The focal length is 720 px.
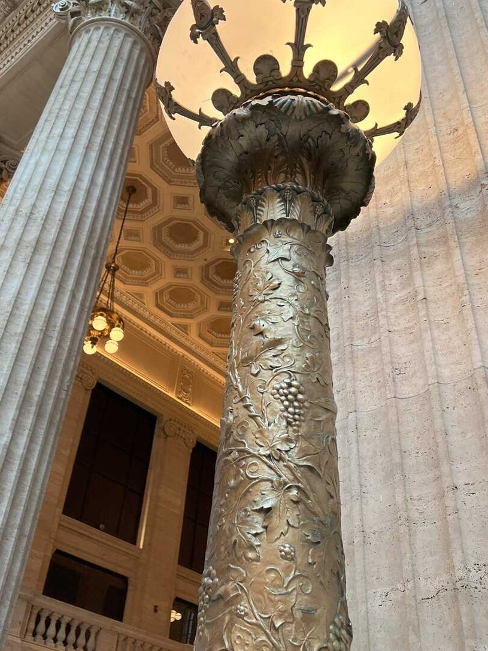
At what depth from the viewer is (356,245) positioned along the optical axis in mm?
2311

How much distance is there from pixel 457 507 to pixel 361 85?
921 mm

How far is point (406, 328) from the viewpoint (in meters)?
2.00

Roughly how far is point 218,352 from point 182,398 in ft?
4.19

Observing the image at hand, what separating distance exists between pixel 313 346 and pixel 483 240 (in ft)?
3.47

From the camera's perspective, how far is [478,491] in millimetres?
1594

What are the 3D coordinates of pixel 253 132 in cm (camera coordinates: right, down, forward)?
(2, -35, 131)

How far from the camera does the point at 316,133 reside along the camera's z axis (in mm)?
1310

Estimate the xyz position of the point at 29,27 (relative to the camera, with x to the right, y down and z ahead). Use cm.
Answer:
(-223, -310, 735)

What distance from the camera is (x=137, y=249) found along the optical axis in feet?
41.0

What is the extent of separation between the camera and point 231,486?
956 millimetres

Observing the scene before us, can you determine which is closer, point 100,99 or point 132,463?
point 100,99

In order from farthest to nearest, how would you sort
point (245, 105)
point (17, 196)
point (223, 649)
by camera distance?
point (17, 196)
point (245, 105)
point (223, 649)

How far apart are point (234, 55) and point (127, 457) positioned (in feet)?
38.3

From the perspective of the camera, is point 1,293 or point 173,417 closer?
point 1,293

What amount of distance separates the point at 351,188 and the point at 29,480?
302 cm

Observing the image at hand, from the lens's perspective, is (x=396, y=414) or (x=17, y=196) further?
(x=17, y=196)

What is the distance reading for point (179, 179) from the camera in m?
11.0

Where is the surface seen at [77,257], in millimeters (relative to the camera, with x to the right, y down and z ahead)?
(-1049, -427, 4528)

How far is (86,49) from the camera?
17.9ft

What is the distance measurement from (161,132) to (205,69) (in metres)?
8.99

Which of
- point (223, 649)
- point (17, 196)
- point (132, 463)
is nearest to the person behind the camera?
point (223, 649)

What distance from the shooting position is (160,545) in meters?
12.0
